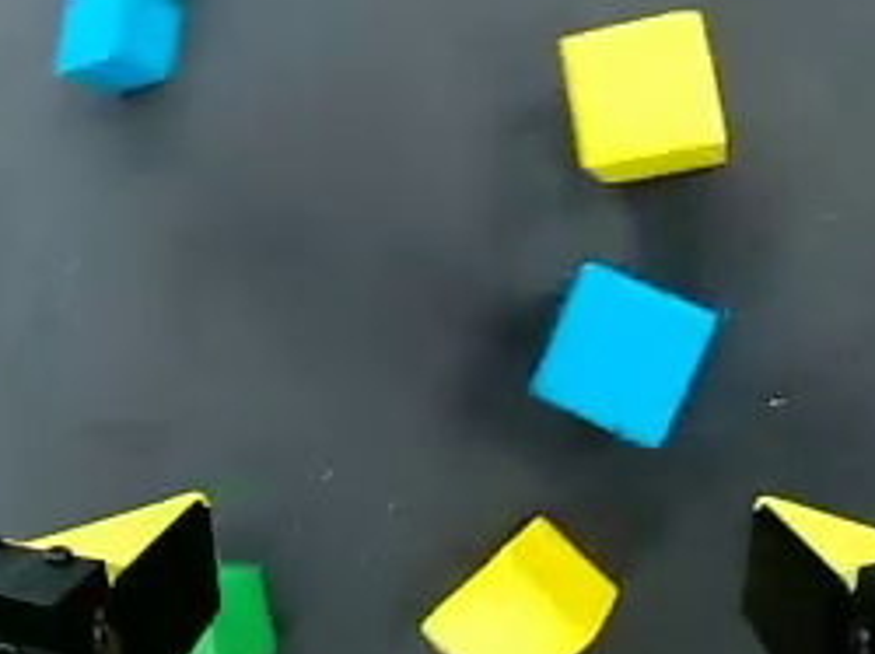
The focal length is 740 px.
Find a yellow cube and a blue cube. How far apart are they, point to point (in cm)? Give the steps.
Yellow cube: pixel (533, 606), depth ≈ 14.9 cm
Blue cube: pixel (628, 344), depth ≈ 14.9 cm
Difference across the image ≈ 6.3 cm
Depth difference = 14.9 - 14.9 = 0.0 cm
Straight-line distance = sqrt(difference across the image^2 + depth difference^2) = sqrt(6.3^2 + 0.0^2) = 6.3 cm
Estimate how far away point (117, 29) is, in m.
0.213
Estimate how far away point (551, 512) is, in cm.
17.9
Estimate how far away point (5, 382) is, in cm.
26.3
